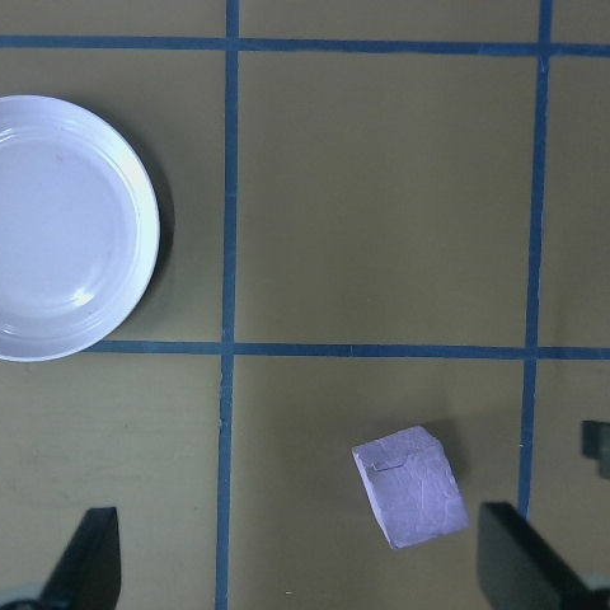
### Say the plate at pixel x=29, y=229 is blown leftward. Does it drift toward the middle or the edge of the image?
the edge

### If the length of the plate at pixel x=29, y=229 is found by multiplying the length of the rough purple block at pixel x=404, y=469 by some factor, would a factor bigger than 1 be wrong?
no

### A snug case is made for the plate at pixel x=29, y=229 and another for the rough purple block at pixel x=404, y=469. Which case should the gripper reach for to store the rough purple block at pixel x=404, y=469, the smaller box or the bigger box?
the smaller box

